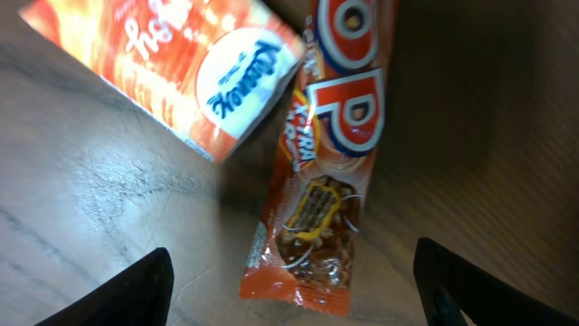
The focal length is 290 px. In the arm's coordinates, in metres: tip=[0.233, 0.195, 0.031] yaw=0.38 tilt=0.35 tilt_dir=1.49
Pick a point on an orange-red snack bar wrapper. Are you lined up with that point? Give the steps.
Orange-red snack bar wrapper: pixel (298, 272)
Spot straight below the gripper: (277, 241)
Gap right in the picture ≈ 0.009 m
Gap up in the picture ≈ -0.013 m
Picture right, in the arm's axes = (cos(yaw), sin(yaw)) = (cos(0.38), sin(0.38)) = (0.929, 0.371)
Picture up, in the arm's axes = (-sin(yaw), cos(yaw)) = (-0.371, 0.929)
Move = gap right * picture right + gap up * picture up = 0.009 * (0.929, 0.371) + (-0.013) * (-0.371, 0.929) = (0.013, -0.009) m
Goal = tip + move = (0.233, 0.195) + (0.013, -0.009) = (0.246, 0.186) m
Length of the move = sqrt(0.013^2 + (-0.009)^2) = 0.016 m
Lined up (within 0.02 m)? 0.016 < 0.02, so yes
